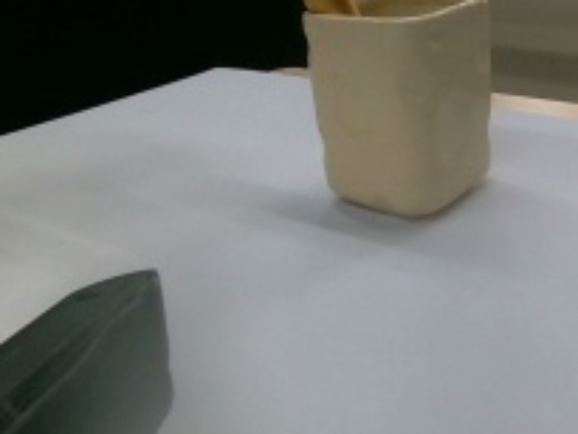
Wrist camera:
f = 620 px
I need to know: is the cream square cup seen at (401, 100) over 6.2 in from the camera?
Yes.
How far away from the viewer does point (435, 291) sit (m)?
Relative to the camera, point (435, 291) sits at a depth of 0.27 m.
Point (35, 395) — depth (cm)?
The camera sees point (35, 395) at a depth of 6 cm.
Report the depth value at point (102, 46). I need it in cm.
From the viewpoint of this photo, point (102, 46) is 104 cm away.
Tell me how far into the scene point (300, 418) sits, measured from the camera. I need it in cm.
Point (300, 418) lies at roughly 22 cm from the camera.
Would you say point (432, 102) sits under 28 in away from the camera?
Yes.
